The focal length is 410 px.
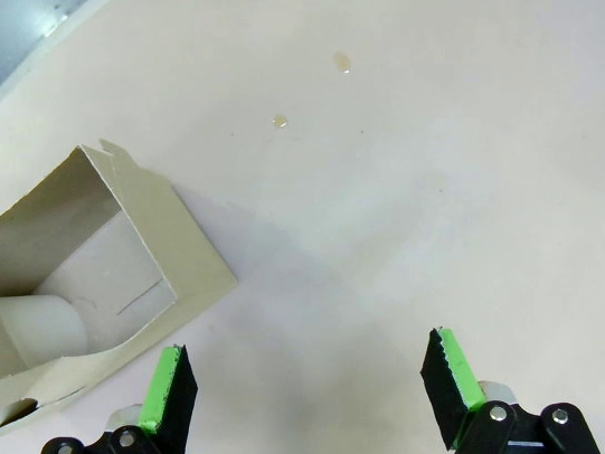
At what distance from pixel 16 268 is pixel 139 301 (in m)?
0.086

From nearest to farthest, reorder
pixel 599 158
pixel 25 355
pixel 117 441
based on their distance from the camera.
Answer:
pixel 117 441
pixel 25 355
pixel 599 158

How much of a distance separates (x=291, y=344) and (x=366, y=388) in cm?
5.3

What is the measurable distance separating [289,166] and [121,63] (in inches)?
6.08

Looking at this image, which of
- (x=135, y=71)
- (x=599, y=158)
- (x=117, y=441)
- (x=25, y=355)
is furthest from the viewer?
(x=135, y=71)

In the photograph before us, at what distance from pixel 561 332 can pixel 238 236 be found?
21.8 centimetres

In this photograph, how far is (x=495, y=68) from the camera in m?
0.239

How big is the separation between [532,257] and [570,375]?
8.6 centimetres

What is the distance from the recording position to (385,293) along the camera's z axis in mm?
234

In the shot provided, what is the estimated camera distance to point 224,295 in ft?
0.797

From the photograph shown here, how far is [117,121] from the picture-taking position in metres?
0.262

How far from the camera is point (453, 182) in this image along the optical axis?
0.236 meters

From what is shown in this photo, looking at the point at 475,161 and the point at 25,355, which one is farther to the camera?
the point at 475,161

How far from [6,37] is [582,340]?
2209 millimetres

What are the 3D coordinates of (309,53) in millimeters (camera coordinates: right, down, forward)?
(5, -115, 253)

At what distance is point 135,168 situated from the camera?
200 mm

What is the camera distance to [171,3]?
268mm

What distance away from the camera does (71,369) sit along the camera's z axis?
15.5 centimetres

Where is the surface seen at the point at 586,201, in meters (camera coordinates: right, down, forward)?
(0.190, -0.019, 0.225)

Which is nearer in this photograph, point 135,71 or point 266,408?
point 266,408

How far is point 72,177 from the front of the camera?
176 mm

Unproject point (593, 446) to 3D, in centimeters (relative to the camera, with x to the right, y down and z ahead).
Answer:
(7.2, 5.2, 7.0)

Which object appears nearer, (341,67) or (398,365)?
(398,365)
